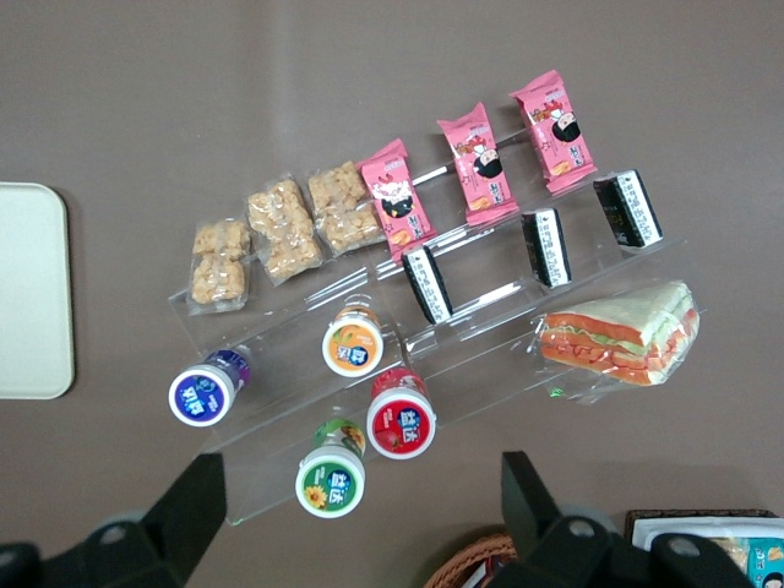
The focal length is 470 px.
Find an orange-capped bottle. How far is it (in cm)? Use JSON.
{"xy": [353, 342], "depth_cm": 42.5}
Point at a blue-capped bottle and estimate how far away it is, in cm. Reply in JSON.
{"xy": [210, 387], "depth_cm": 42.6}
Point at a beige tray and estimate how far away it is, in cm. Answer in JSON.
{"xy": [31, 295], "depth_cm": 57.9}
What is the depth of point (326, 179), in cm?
54.9
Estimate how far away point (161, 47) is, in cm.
55.2
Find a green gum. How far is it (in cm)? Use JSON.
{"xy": [332, 468], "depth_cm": 37.5}
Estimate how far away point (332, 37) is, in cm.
55.5
